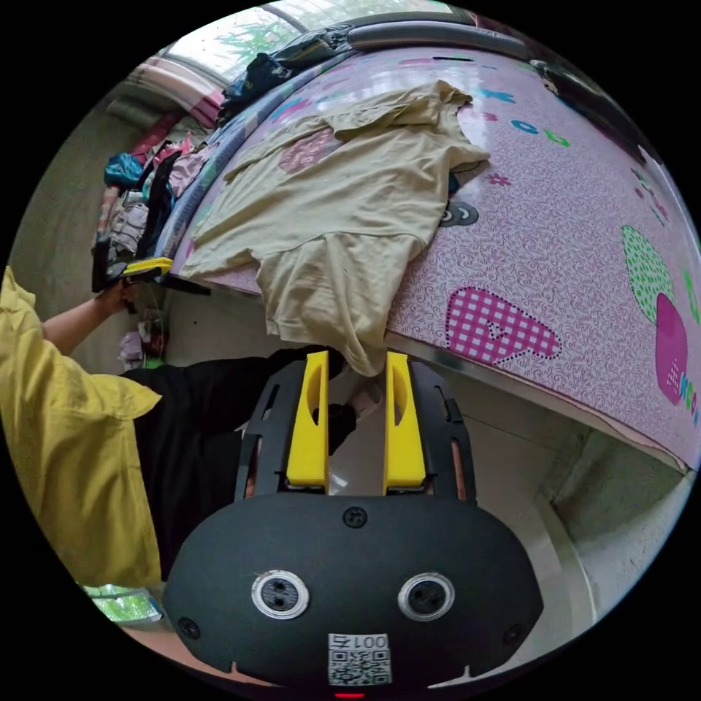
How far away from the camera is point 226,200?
1.439 ft

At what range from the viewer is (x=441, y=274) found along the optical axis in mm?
215

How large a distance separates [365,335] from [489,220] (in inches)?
8.58

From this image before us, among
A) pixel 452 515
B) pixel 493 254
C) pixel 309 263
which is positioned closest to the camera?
pixel 452 515

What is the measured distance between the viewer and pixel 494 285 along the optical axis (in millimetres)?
189

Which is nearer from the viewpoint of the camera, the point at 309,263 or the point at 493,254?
the point at 493,254

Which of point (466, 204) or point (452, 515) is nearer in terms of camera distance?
point (452, 515)

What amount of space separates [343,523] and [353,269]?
0.26m

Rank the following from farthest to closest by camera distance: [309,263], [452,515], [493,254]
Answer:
[309,263] > [493,254] > [452,515]

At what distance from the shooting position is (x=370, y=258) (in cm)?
23.6

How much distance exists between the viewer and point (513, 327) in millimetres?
180

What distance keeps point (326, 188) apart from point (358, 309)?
0.780ft

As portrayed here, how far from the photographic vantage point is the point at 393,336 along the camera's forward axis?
24.0cm

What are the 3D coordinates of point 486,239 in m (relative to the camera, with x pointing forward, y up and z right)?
(0.192, 0.142, 0.159)

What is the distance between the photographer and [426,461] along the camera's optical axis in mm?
63

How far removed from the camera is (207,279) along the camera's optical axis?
1.393 ft

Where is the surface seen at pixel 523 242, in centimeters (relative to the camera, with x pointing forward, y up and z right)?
(17.1, 13.7, 20.2)

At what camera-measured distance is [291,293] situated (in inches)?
10.94

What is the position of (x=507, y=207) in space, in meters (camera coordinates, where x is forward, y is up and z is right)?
(0.176, 0.194, 0.198)

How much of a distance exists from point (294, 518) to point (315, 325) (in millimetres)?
260

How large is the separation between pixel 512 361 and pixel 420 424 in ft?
0.58

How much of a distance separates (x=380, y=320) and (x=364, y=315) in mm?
25

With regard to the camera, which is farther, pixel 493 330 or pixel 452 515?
pixel 493 330
